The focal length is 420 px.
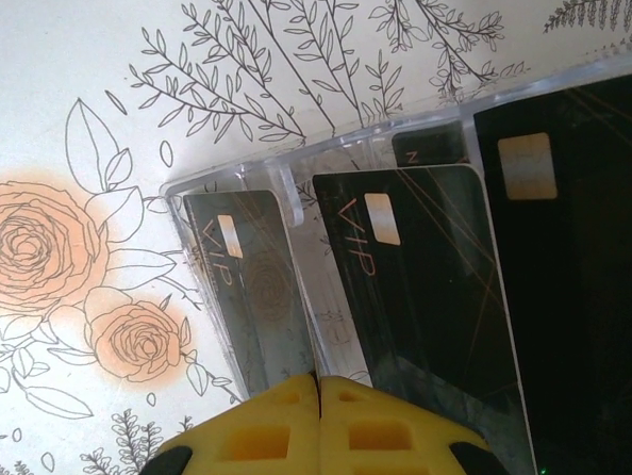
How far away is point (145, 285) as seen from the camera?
12.7 cm

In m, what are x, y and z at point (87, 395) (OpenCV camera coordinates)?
(-0.072, 0.050, 0.129)

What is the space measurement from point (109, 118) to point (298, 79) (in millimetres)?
56

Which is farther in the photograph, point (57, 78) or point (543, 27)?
point (543, 27)

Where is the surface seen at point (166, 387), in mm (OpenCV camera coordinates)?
(-49, 49, 134)

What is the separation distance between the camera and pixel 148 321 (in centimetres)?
12.9

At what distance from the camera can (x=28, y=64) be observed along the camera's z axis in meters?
0.109

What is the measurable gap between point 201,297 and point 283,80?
7.1 cm

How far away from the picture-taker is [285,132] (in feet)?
0.418

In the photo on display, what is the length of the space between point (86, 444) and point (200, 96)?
0.380ft

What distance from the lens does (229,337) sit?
0.446ft

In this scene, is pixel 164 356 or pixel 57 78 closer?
pixel 57 78

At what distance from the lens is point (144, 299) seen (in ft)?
0.418

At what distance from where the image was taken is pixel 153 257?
12.6 cm

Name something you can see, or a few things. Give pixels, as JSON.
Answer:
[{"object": "credit cards", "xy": [417, 292]}]

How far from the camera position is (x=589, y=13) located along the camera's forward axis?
143 millimetres

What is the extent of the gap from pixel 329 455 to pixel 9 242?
10.9 centimetres
